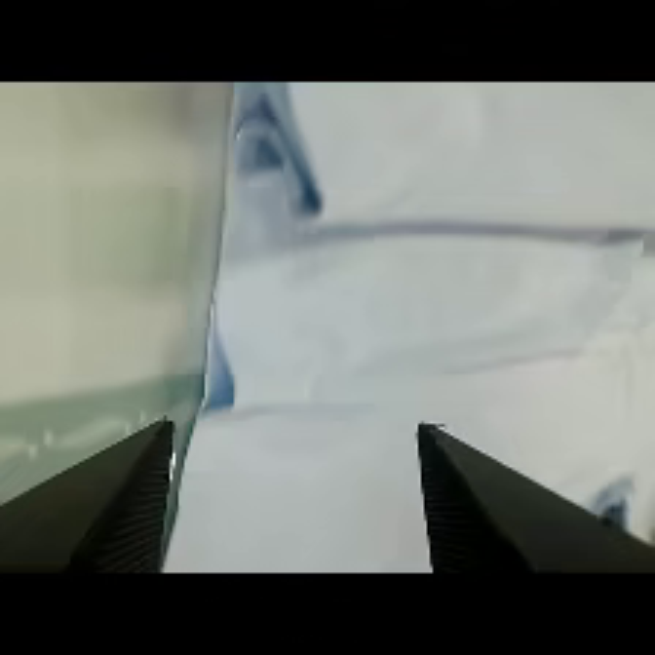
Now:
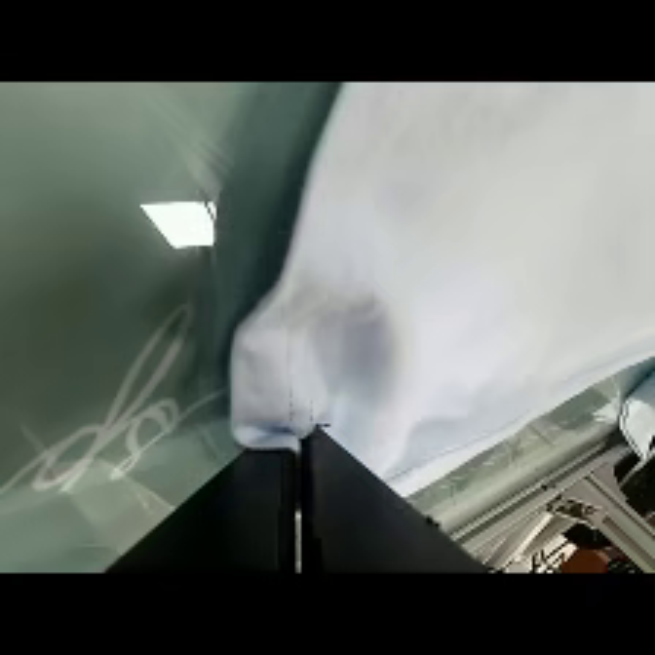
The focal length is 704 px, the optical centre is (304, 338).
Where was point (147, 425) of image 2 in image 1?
out of view
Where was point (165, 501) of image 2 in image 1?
out of view
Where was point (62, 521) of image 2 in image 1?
out of view
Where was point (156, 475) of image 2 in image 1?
out of view
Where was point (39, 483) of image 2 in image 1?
out of view
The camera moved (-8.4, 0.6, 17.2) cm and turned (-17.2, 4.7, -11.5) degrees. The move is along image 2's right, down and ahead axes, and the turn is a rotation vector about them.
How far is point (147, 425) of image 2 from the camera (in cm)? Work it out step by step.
In image 1: out of view, so can't triangulate
Depth ≈ 14.6 cm
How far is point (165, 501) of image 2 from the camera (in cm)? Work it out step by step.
In image 1: out of view, so can't triangulate
Depth ≈ 17.2 cm
